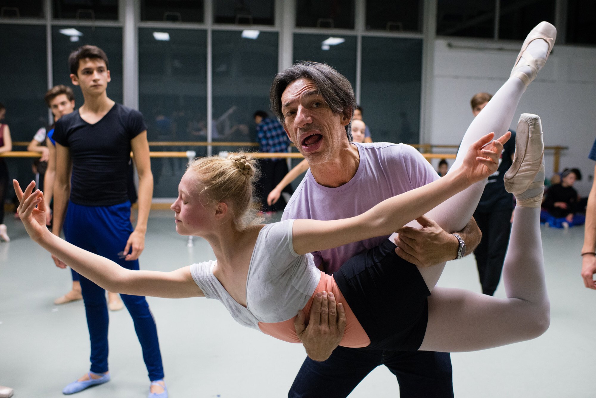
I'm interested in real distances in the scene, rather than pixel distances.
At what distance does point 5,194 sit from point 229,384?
187 inches

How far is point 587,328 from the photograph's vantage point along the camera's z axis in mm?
3088

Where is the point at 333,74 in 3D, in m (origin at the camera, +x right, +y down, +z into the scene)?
(0.11, -0.39, 1.49)

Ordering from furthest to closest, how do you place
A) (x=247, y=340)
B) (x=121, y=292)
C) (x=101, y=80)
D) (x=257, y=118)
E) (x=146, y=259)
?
(x=257, y=118)
(x=146, y=259)
(x=247, y=340)
(x=101, y=80)
(x=121, y=292)

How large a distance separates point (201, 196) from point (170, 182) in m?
7.35

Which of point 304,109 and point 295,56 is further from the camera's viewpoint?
point 295,56

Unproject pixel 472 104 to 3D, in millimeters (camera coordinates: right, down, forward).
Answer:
(1211, -657, 3314)

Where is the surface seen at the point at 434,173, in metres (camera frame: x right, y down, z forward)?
(0.43, -0.08, 1.51)

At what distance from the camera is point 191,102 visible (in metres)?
8.38

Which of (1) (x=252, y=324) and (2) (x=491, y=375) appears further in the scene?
(2) (x=491, y=375)

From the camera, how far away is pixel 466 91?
8828 mm

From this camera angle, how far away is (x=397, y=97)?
880 centimetres

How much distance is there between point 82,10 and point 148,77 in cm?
151

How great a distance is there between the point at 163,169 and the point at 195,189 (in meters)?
7.30

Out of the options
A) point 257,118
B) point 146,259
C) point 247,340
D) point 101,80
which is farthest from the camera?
point 257,118

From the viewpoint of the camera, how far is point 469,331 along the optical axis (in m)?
1.44

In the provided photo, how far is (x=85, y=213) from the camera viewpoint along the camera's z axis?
230cm

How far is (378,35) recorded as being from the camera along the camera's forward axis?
8.64 meters

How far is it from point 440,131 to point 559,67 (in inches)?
104

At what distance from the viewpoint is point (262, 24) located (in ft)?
27.7

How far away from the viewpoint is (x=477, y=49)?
880cm

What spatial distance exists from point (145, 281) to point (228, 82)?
7.37 meters
